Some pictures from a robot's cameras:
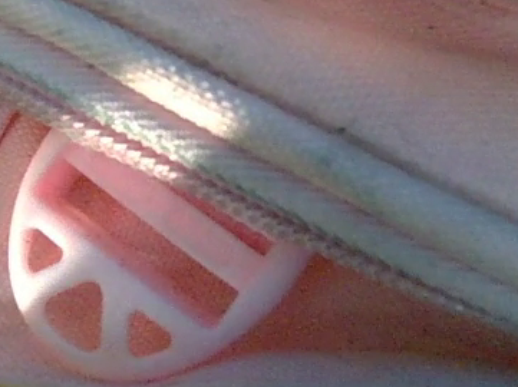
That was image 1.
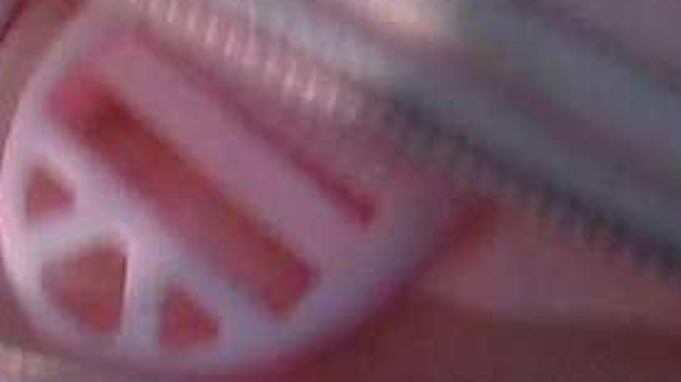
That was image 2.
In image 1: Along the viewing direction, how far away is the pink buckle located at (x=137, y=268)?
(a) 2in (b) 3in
b

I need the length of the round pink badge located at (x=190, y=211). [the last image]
1in.

